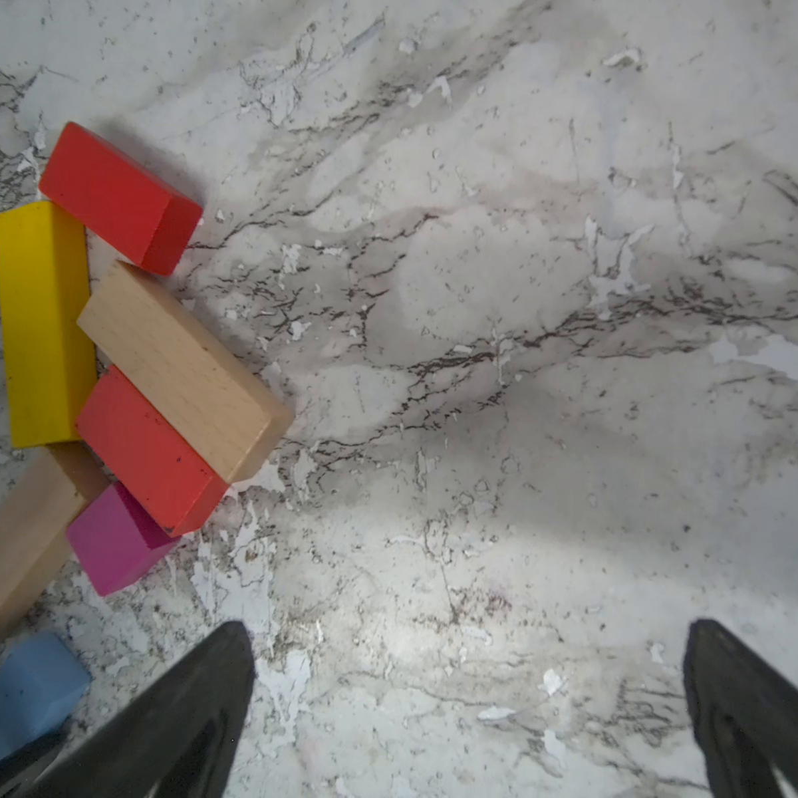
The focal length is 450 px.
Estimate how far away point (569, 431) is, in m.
0.148
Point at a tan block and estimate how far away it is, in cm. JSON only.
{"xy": [180, 367], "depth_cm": 16.5}
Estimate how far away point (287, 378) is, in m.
0.172
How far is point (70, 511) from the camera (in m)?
0.177
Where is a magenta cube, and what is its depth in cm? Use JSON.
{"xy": [118, 538], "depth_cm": 17.0}
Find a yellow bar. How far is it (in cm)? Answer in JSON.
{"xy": [42, 261], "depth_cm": 18.1}
